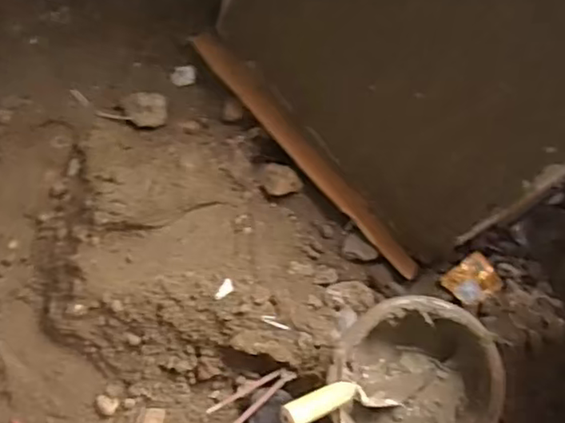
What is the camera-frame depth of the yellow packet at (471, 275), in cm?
109.3
